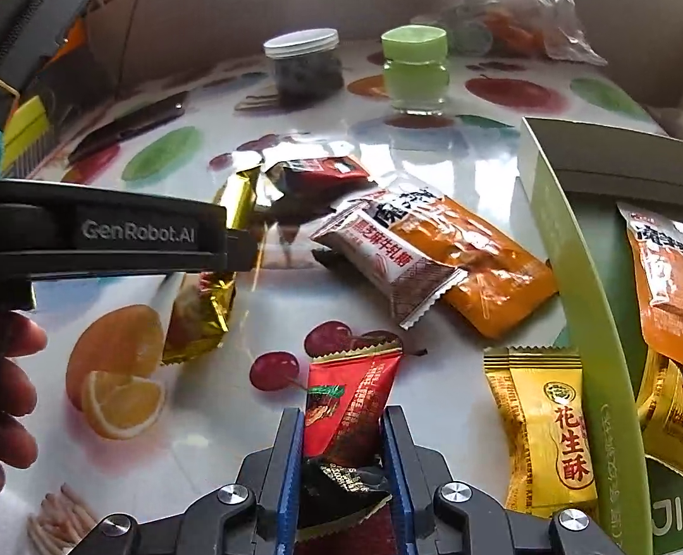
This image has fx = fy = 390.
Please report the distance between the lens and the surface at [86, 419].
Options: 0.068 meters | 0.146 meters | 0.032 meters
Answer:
0.146 meters
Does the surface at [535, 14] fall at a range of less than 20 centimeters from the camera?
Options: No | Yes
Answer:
No
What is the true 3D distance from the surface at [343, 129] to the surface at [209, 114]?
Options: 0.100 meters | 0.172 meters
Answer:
0.172 meters
